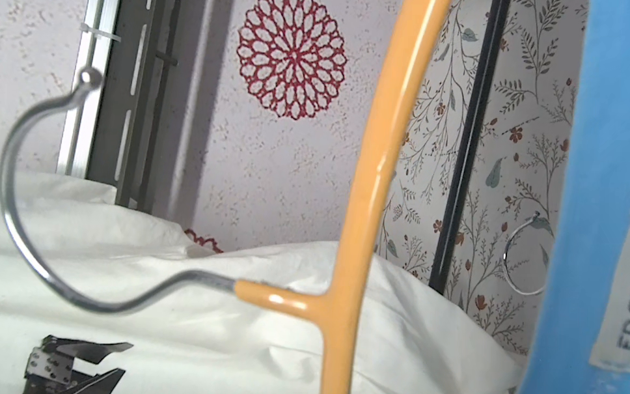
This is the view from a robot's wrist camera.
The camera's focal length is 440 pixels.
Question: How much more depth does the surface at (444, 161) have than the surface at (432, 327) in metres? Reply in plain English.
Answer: Seen from the camera, the surface at (444, 161) lies further off than the surface at (432, 327) by about 0.164 metres.

